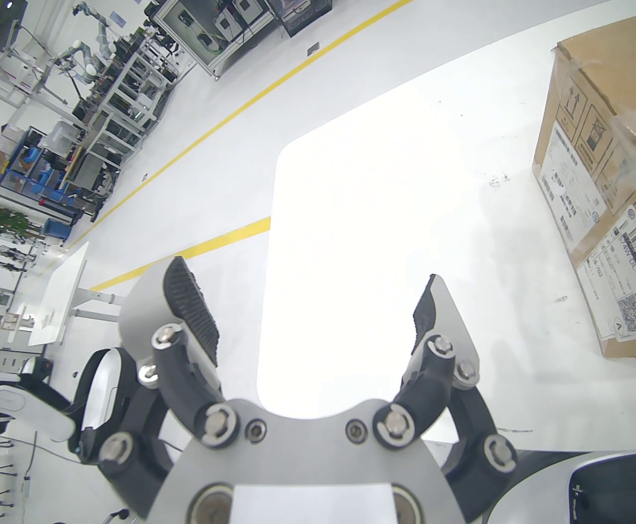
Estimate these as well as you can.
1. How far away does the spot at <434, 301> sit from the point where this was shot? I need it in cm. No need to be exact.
10 centimeters
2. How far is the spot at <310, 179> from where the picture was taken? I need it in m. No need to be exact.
0.50 meters
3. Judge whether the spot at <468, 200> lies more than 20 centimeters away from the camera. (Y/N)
Y
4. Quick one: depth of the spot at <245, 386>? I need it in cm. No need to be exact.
116 centimeters
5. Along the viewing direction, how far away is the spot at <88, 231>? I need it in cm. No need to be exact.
403 centimeters
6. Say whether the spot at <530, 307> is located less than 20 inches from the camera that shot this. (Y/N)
Y
